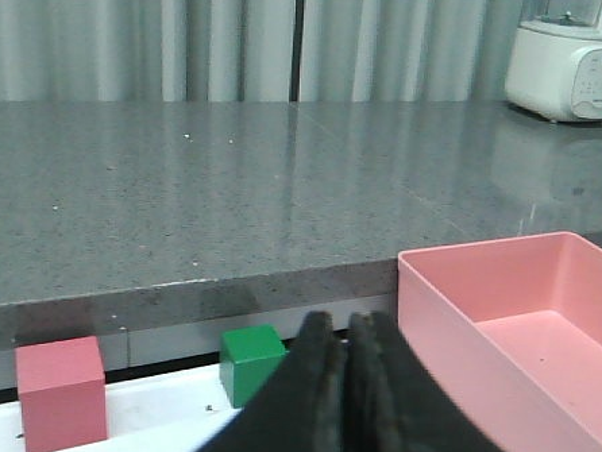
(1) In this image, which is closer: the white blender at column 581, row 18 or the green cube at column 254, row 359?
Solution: the green cube
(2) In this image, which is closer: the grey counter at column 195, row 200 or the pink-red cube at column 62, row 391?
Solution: the pink-red cube
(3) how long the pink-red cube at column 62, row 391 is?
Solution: roughly 0.083 m
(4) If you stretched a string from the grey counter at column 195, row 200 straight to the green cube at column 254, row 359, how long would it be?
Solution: roughly 0.255 m
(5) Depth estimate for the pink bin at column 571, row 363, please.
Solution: roughly 0.695 m
